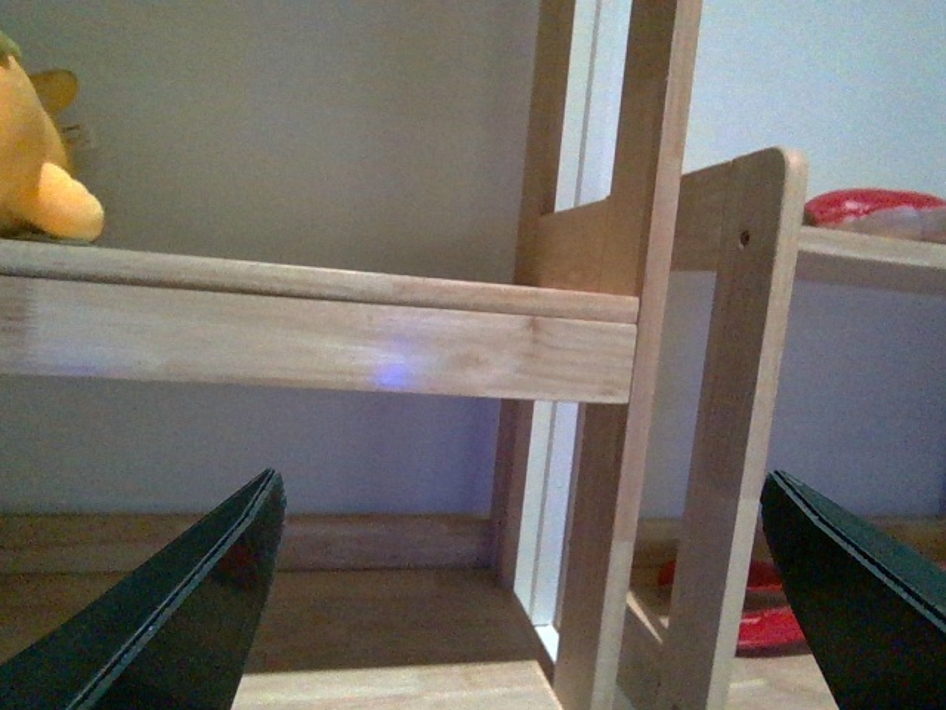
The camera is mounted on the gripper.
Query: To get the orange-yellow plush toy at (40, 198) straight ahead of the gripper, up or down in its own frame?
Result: Move down.
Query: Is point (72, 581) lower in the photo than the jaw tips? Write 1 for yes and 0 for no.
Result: 1.
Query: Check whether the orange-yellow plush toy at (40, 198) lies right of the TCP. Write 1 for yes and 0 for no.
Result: 0
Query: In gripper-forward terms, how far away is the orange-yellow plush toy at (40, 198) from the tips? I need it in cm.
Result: 31.7 cm ahead.
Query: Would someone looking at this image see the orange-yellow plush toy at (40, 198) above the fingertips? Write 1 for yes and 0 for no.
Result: 1.
